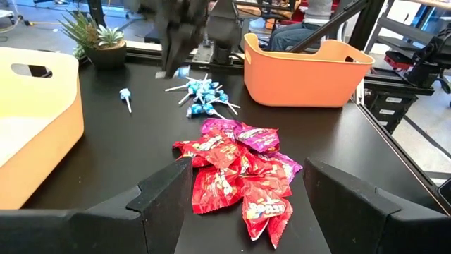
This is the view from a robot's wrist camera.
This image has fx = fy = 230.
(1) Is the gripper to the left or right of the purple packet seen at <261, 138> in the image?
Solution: left
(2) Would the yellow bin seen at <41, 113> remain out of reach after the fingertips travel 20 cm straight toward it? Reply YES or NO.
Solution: YES
